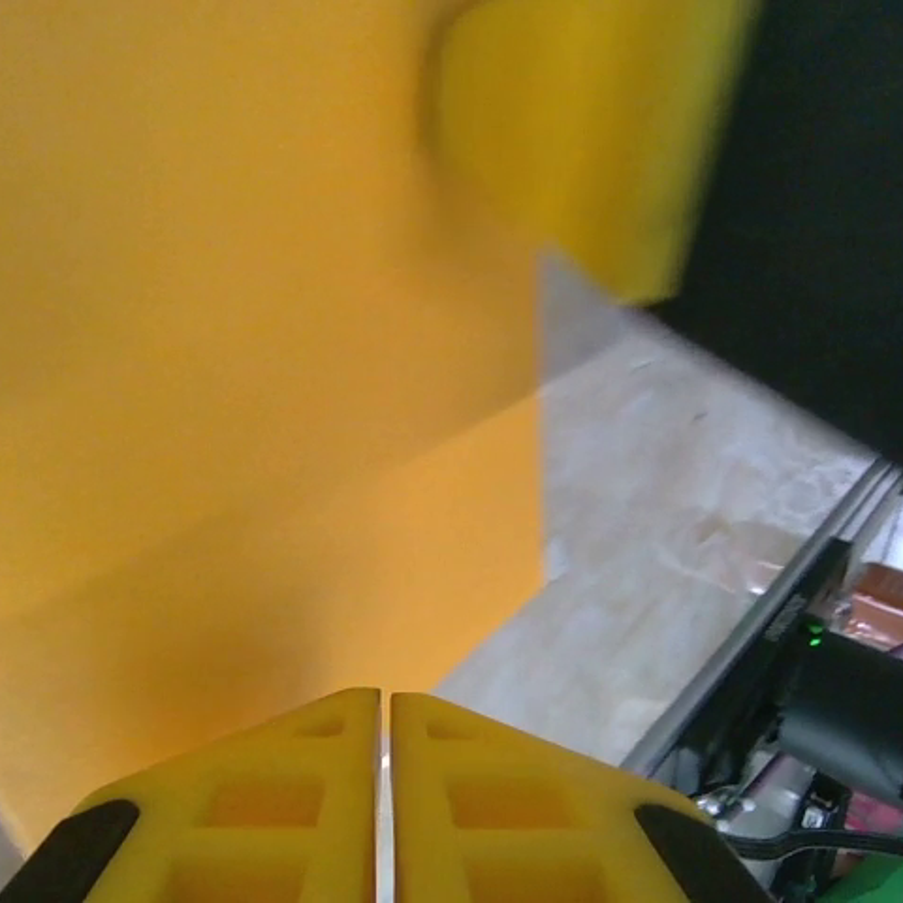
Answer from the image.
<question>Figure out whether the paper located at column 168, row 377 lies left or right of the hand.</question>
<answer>left</answer>
